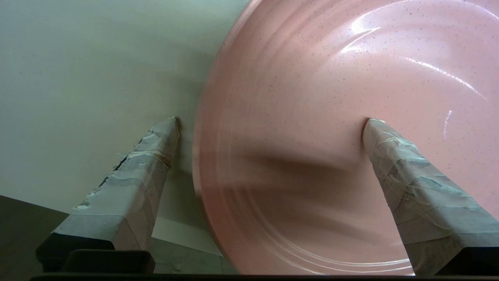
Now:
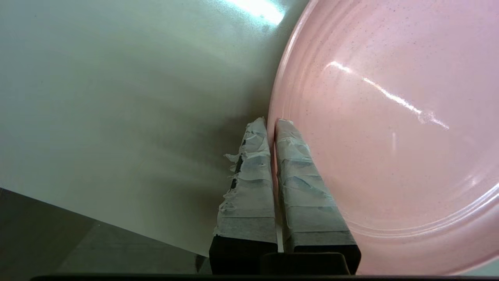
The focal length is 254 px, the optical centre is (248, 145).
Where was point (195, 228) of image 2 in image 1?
[186, 215]
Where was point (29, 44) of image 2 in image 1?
out of view
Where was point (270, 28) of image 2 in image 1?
out of view
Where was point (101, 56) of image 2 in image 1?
[45, 24]
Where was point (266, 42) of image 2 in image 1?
out of view
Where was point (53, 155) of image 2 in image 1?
[20, 145]
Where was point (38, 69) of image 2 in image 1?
out of view
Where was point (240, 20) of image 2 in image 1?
out of view
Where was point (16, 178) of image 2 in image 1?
out of view
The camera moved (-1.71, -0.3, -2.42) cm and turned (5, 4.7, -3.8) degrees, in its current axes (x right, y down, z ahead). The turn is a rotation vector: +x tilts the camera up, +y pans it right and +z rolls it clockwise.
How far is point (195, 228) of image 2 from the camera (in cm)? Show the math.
Same point in image 1: (186, 215)
Lens distortion: small
Corrected for the turn = (186, 215) rotated by (-5, -4.7, 3.8) degrees = (156, 236)
Shift in x = 156 - 195 = -39 px
Pixels from centre = 156 - 248 = -92 px
Depth = (focal length × move right - pixels from centre × move ahead) / shift = (254 × (-1.71) - (-92) × (-2.42)) / (-39) = (-434.34 - 222.64) / (-39) = -656.98 / (-39) = 16.8 cm
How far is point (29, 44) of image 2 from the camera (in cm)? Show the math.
Same point in image 1: out of view, so can't triangulate
Estimated depth ≈ 12.4 cm
